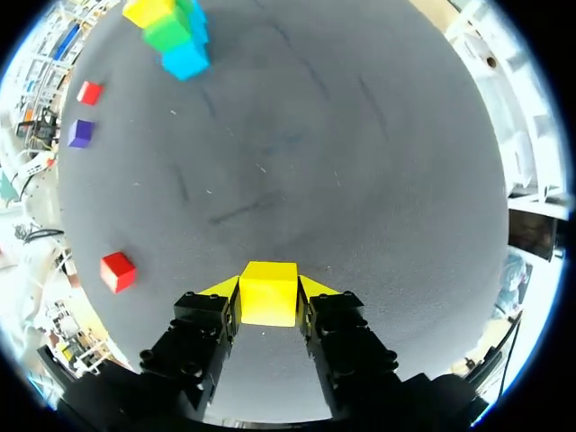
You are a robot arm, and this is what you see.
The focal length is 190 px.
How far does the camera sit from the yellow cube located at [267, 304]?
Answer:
90 mm.
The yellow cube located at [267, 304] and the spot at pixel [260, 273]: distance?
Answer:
19 mm.
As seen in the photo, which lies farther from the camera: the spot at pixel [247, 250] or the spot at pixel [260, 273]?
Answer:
The spot at pixel [247, 250].
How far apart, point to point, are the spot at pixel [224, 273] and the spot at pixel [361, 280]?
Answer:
106 mm.
